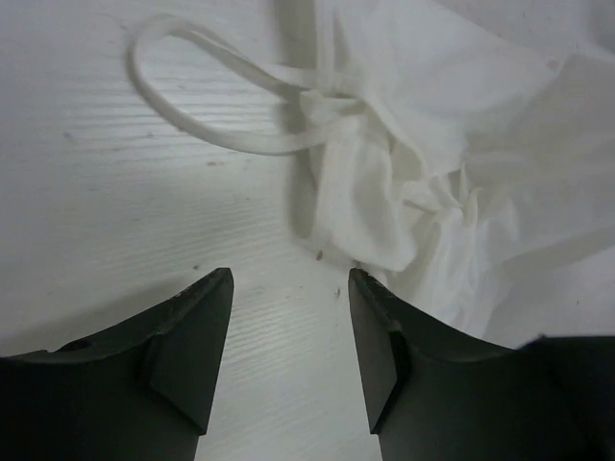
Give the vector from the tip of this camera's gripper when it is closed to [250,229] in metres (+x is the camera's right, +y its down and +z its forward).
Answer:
(-0.021, -0.020, 0.041)

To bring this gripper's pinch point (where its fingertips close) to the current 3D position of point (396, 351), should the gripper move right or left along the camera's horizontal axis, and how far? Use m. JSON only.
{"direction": "right", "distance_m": 0.025}

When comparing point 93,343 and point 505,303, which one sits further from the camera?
point 505,303

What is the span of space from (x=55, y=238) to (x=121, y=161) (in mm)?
40

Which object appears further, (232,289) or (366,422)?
(366,422)

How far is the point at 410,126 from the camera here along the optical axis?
0.237 metres

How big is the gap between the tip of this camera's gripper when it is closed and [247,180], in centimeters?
6.2

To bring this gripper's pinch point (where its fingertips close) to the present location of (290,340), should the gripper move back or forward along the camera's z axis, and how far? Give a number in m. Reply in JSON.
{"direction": "forward", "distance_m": 0.059}

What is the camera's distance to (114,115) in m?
0.153

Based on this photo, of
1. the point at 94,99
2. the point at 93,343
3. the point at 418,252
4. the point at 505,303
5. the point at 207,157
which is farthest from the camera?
the point at 505,303

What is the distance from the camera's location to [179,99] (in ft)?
0.547

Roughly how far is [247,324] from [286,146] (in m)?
0.095

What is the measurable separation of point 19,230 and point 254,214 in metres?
0.097

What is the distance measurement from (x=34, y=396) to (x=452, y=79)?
0.288 metres

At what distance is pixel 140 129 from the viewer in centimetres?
15.9

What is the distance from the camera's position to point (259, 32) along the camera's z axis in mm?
185

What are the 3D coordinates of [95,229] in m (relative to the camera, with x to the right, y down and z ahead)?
(-0.084, -0.003, 0.152)

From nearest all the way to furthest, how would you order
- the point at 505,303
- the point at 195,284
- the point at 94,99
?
the point at 195,284 → the point at 94,99 → the point at 505,303

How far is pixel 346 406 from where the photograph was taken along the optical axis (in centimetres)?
23.6

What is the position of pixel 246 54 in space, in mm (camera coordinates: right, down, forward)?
(-26, -89, 182)

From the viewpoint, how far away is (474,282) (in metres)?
0.292

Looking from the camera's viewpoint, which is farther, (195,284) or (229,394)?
(229,394)

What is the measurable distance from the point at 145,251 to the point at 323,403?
0.458 feet

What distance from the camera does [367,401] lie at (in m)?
0.116

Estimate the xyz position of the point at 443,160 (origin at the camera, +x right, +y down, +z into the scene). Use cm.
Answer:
(9.8, -5.1, 25.5)

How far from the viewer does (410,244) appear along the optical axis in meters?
0.237
